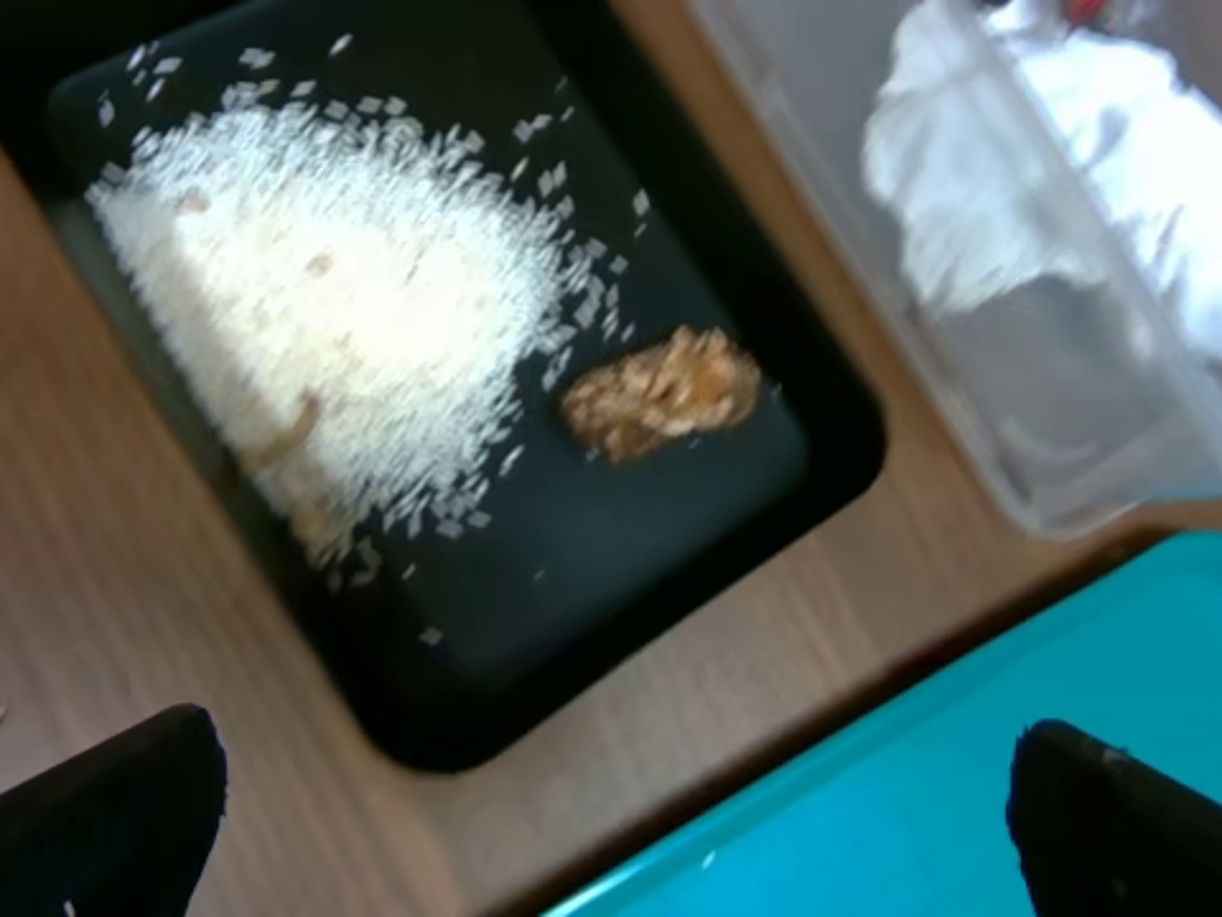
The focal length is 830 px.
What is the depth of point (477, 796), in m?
0.259
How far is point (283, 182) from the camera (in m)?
0.277
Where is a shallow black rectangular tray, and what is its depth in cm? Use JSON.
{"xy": [609, 546], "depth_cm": 28.0}
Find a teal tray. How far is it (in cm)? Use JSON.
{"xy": [1182, 661], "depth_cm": 31.3}
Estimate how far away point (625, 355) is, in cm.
29.1
